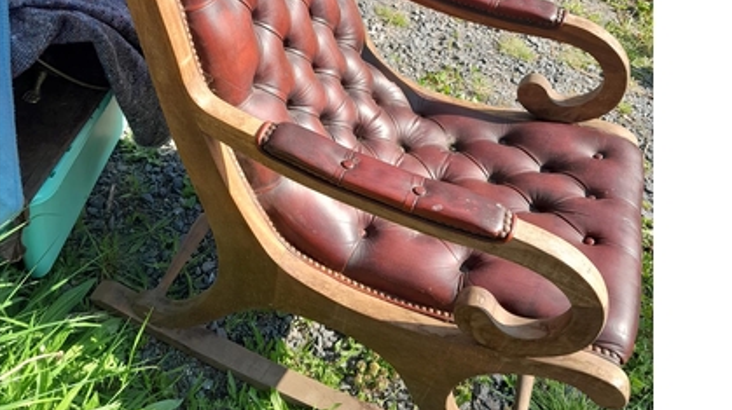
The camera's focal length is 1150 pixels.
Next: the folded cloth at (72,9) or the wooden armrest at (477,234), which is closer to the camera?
The wooden armrest
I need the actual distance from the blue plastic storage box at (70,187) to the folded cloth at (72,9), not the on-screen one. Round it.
27 centimetres
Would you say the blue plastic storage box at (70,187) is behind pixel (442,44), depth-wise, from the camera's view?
No
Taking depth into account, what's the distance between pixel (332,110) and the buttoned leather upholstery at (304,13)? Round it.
15 centimetres
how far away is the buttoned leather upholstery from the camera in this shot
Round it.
167 centimetres
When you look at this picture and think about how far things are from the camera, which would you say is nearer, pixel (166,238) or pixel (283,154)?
Pixel (283,154)
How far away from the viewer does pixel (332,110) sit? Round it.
169 centimetres
